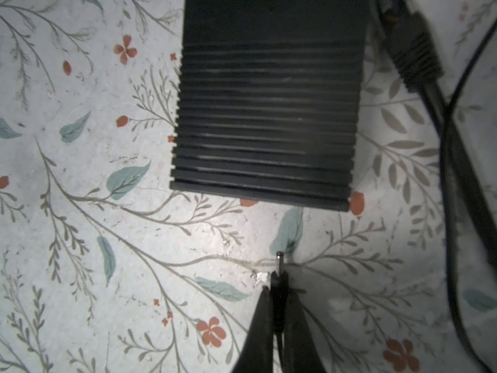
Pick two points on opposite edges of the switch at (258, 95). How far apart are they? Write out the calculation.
Actual span ≈ 6.5 cm
Edge pixels: (179, 88), (358, 106)
Span in pixels = √((358 - 179)² + (106 - 88)²) = 180 px
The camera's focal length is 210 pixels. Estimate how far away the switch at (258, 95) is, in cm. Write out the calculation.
Distance = focal length × actual span / span in pixels = 210 × 6.5 / 180 = 7.6 cm
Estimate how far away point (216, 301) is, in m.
0.11
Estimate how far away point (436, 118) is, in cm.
8.0
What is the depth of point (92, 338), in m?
0.12
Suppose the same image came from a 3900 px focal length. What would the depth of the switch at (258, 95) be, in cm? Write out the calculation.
Distance = focal length × actual span / span in pixels = 3900 × 6.5 / 180 = 140.8 cm
